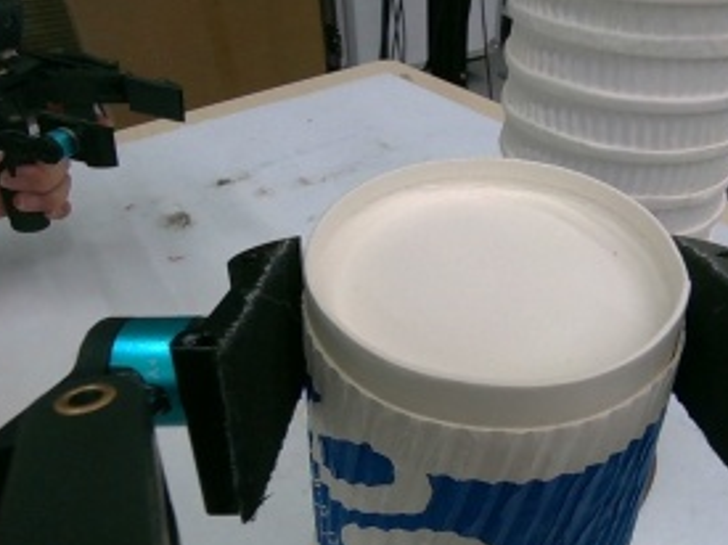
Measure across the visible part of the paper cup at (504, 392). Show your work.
Actual size ~ 5.2 cm
Edge pixels: (313, 392), (668, 392)
Size in pixels = 668 - 313 = 355 px
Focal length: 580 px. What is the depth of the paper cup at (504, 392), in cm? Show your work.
Distance from the camera = focal length * actual size / size in pixels = 580 * 5.2 / 355 = 8.5 cm
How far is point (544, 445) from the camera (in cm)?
7.3
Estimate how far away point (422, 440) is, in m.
0.075
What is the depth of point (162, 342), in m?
0.079
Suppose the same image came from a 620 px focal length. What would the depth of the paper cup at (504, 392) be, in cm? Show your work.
Distance from the camera = focal length * actual size / size in pixels = 620 * 5.2 / 355 = 9.1 cm
